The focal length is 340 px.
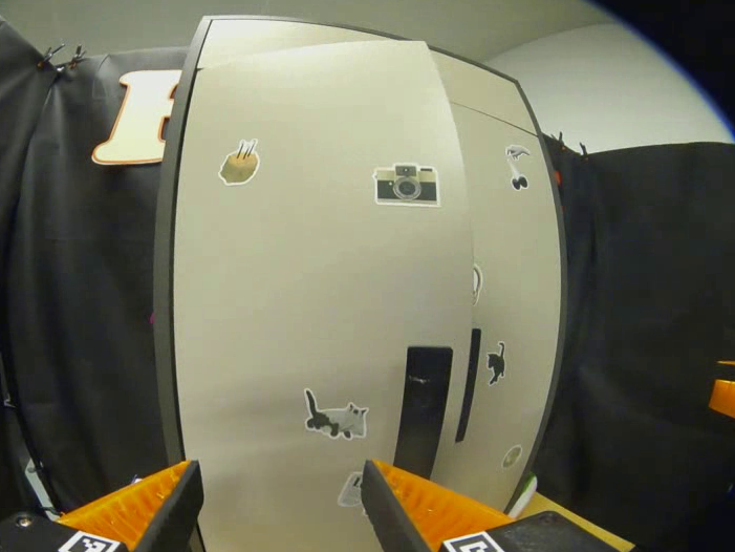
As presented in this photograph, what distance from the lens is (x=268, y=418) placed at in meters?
0.258

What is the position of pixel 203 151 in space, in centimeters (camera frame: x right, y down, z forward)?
(-14.5, -14.0, 27.2)

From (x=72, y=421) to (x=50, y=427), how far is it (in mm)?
58

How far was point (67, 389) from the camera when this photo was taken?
1.435 ft

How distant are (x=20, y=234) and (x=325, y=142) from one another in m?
0.622

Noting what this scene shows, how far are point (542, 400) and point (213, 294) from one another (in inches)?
17.87

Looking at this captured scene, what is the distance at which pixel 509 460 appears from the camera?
1.277 feet

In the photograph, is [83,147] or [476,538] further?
[83,147]

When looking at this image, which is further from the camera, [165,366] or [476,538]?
[165,366]

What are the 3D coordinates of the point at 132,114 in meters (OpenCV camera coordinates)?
(-0.456, -0.420, 0.508)

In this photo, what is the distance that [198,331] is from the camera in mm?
256

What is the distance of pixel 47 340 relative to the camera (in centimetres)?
41.9

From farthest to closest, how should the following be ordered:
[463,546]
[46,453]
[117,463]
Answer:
[117,463], [46,453], [463,546]

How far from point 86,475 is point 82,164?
0.810 m

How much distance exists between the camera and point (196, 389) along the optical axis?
251mm

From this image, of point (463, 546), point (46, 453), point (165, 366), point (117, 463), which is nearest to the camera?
point (463, 546)

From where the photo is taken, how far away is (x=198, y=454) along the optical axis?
24.4 centimetres

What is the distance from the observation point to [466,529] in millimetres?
77

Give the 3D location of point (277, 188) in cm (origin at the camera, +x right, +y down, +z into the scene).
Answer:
(-7.5, -8.9, 27.8)

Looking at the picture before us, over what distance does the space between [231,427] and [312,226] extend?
0.216 m

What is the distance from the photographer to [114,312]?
51.4 cm

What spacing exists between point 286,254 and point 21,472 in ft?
2.726

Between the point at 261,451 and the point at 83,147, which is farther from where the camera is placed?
the point at 83,147
